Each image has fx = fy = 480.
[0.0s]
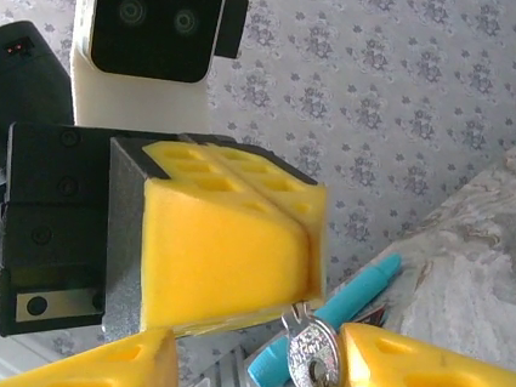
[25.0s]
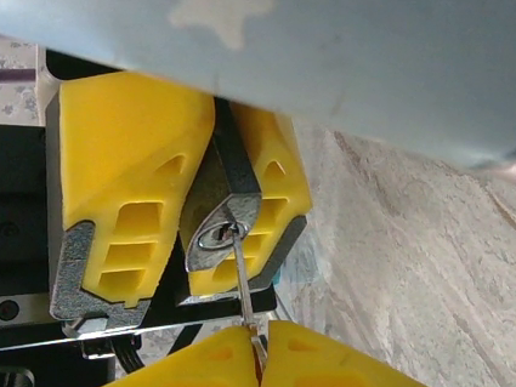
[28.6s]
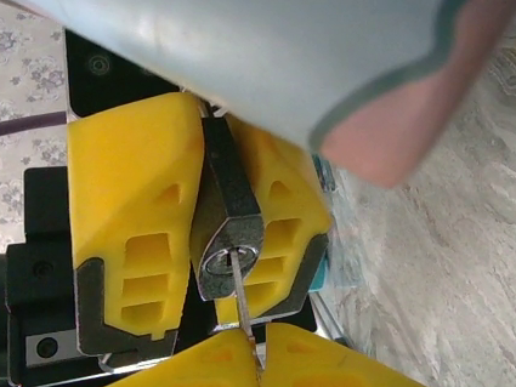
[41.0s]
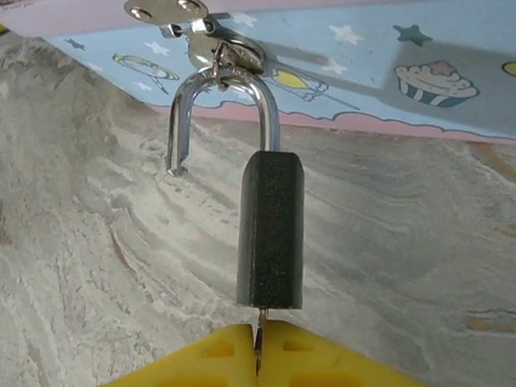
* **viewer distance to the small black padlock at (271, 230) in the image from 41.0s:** 0.088 m
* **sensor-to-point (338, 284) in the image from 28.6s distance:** 0.533 m
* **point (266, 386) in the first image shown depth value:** 0.566 m
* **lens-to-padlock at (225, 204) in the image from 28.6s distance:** 0.092 m
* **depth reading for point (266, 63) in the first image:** 0.674 m
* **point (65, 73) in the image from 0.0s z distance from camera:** 0.223 m
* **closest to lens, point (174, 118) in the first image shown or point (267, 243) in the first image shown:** point (267, 243) in the first image shown
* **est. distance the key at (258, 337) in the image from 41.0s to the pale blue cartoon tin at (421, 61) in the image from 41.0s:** 0.061 m
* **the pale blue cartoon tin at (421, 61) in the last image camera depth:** 0.091 m
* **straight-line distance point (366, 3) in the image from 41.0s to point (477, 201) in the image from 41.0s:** 0.060 m
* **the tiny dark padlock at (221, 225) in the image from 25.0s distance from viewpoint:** 0.101 m
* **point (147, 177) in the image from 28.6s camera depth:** 0.091 m
